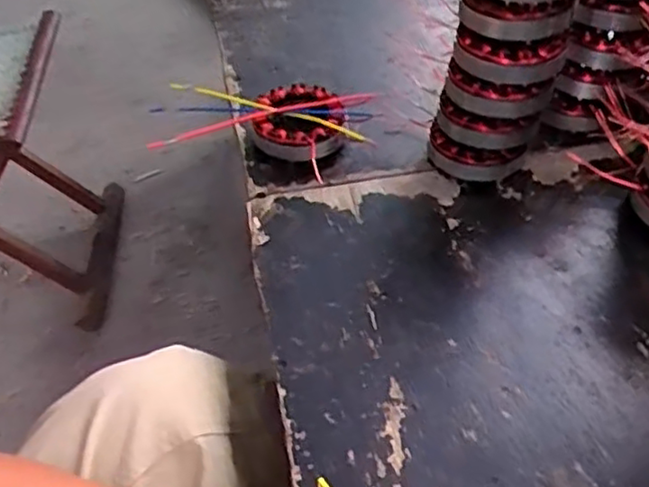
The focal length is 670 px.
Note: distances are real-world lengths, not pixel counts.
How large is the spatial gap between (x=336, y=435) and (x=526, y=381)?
5.36 inches

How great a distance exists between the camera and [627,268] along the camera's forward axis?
20.60 inches

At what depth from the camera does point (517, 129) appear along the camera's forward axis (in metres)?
0.540

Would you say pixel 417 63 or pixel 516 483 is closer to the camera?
pixel 516 483

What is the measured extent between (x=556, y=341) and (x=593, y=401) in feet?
0.167

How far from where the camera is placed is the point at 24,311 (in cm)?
124.6

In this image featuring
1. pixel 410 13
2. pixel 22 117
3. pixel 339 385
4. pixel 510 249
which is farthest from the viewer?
pixel 22 117

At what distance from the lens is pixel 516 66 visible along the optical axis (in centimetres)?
50.0

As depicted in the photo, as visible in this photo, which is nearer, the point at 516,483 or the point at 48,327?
the point at 516,483

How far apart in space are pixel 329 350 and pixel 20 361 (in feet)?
2.937

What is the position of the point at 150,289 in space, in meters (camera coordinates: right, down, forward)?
(-0.338, 0.088, 1.319)

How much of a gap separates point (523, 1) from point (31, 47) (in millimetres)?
989

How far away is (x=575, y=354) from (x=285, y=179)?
28.8 centimetres

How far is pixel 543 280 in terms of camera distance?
511 millimetres

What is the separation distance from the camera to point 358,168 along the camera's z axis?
602 mm

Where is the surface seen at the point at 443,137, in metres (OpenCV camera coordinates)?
(0.104, -0.092, 0.577)

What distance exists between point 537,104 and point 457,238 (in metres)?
0.126

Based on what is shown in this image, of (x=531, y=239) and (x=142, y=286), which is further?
(x=142, y=286)

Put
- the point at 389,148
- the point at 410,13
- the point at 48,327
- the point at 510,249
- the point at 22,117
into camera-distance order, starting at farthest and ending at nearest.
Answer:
the point at 48,327 > the point at 22,117 > the point at 410,13 > the point at 389,148 > the point at 510,249

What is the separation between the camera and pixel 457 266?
52.2 centimetres

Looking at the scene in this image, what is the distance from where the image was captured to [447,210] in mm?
563

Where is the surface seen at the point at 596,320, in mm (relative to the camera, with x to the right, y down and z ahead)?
(201, 57, 483)

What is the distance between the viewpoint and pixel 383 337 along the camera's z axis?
0.478m
